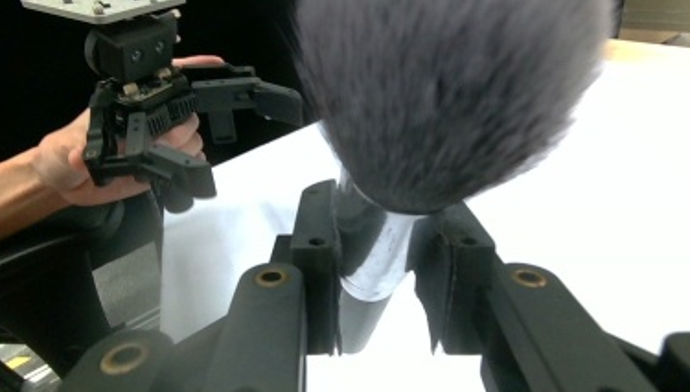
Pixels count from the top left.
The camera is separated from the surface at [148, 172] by 21.5 cm.
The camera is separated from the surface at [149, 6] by 23.9 cm.
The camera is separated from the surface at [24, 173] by 30.4 cm.
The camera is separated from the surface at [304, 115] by 28.7 cm.
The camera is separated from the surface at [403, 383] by 21.4 cm.
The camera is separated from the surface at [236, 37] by 73.7 cm.
